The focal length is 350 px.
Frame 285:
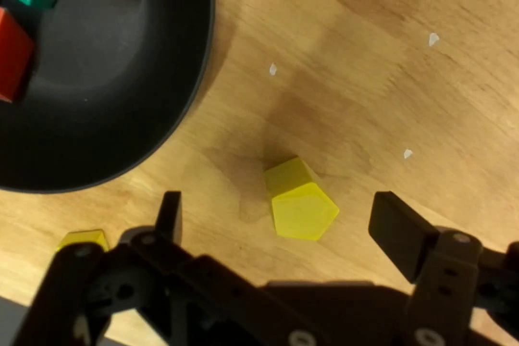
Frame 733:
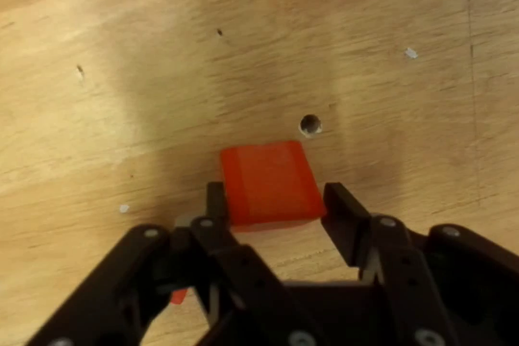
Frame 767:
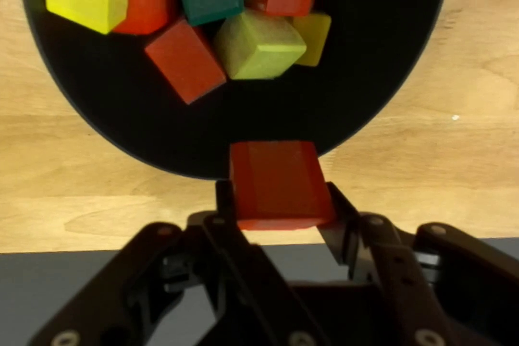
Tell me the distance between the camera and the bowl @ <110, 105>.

Approximately 17.4 cm

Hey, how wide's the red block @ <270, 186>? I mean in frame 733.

Approximately 3.9 cm

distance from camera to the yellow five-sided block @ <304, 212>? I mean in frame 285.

Approximately 20.1 cm

